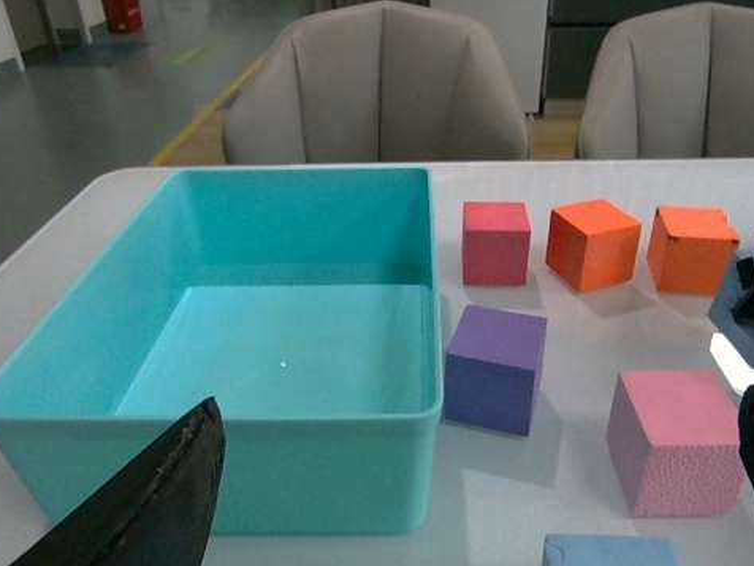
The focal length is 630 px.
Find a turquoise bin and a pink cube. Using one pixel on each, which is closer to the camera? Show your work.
Turquoise bin: at (271, 290), depth ≈ 57.9 cm
Pink cube: at (672, 424), depth ≈ 34.2 cm
Compare the depths: 34.2 < 57.9
Closer to the camera: pink cube
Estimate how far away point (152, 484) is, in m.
0.078
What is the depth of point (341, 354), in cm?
50.0
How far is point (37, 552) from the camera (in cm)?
6.8
